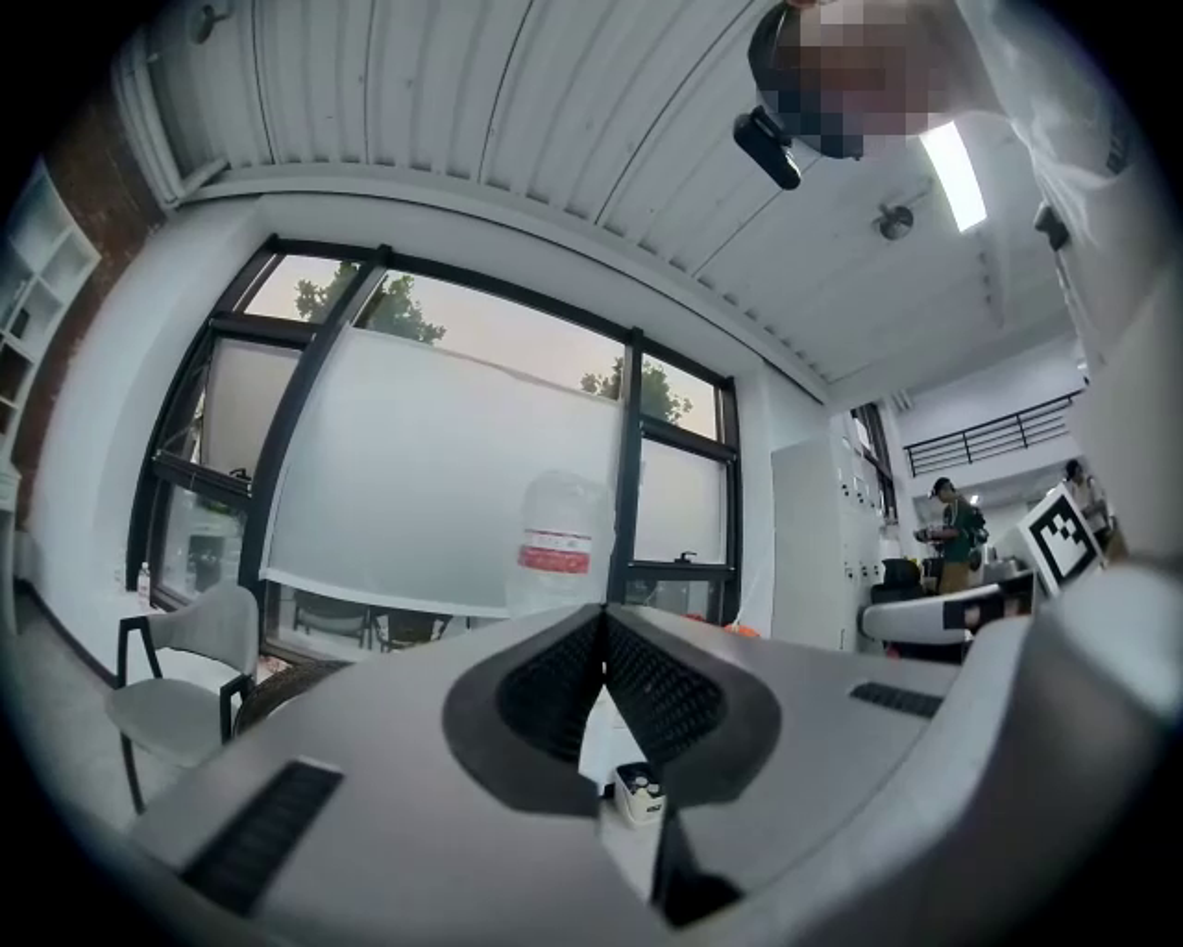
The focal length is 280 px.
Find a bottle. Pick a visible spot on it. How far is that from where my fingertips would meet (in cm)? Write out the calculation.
Where the fingertips would meet: pixel (617, 600), depth ≈ 11.0 cm
Bottle: pixel (561, 557), depth ≈ 68.2 cm
Ahead = object depth - fingertip depth = 68.2 - 11.0 = 57.2 cm
Right of the fingertips ≈ -10.3 cm
Down from the fingertips ≈ 16.3 cm
Distance = √(ahead² + right² + down²) = √(57.2² + (-10.3)² + 16.3²) = 60.4 cm
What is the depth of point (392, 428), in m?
1.112
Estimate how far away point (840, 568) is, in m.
1.122
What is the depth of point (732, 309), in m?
1.735
